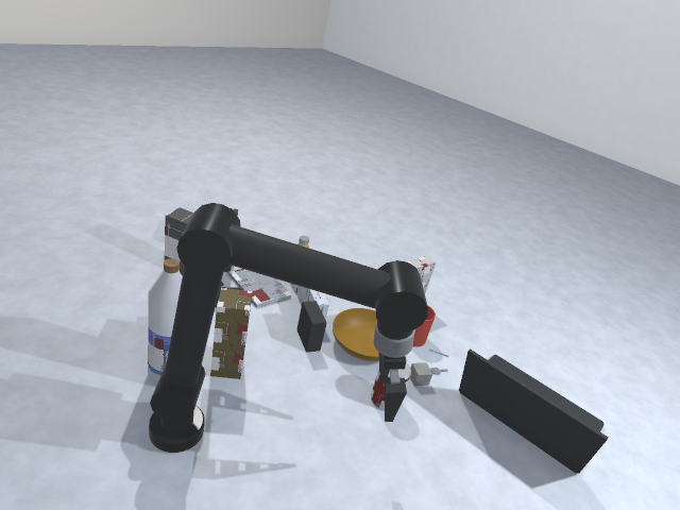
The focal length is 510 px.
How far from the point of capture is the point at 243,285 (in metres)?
1.497

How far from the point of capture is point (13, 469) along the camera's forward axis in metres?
0.917

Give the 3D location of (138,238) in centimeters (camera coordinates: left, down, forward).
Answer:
(63.9, -5.2, 161.5)

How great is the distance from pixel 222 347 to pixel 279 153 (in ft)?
4.907

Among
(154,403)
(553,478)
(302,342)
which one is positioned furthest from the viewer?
(302,342)

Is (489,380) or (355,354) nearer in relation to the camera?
(489,380)

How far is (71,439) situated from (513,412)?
948 millimetres

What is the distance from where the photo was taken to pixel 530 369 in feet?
4.751

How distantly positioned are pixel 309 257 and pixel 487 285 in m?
1.153

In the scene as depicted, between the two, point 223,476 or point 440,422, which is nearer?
point 223,476

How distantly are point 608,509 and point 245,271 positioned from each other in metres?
1.101

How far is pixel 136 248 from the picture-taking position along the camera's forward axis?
156.9cm

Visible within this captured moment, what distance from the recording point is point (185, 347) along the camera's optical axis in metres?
0.890

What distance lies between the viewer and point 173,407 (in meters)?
0.949

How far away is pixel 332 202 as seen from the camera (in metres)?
2.119

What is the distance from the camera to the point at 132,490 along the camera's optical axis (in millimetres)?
927

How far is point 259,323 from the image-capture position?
1.385 m

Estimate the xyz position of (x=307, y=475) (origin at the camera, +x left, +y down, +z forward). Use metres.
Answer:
(0.065, 0.443, 1.023)

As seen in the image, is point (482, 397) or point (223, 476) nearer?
point (223, 476)

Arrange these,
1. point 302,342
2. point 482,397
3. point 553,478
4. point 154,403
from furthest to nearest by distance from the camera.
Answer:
point 302,342 → point 482,397 → point 553,478 → point 154,403

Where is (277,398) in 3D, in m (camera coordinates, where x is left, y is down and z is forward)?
(0.144, 0.332, 1.175)

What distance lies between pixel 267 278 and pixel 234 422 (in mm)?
535

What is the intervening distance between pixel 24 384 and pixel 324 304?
703 millimetres
